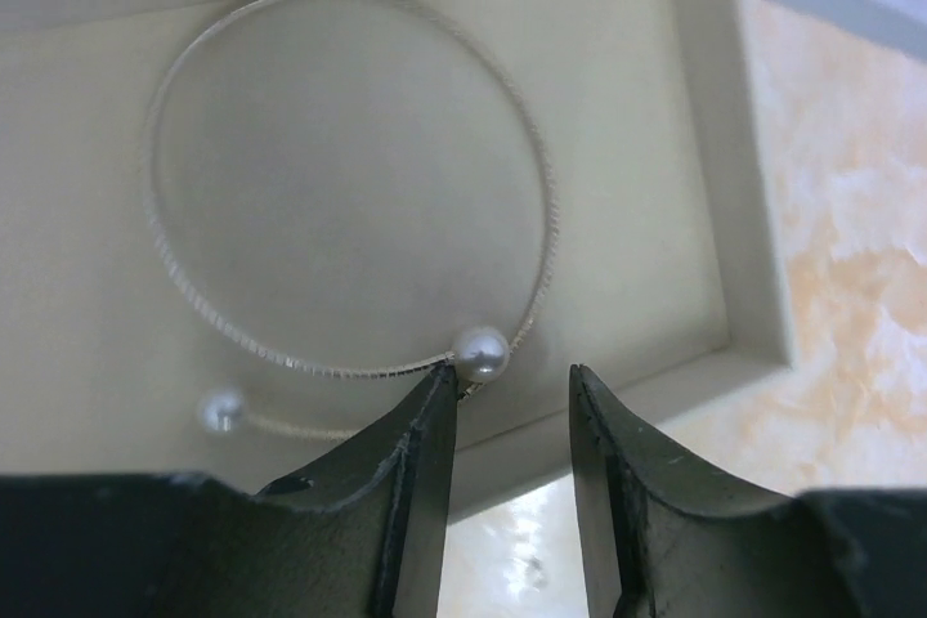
Could you estimate how far the shallow square beige tray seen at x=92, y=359 is from the fingertips of the gripper?
I estimate 3.9 inches.

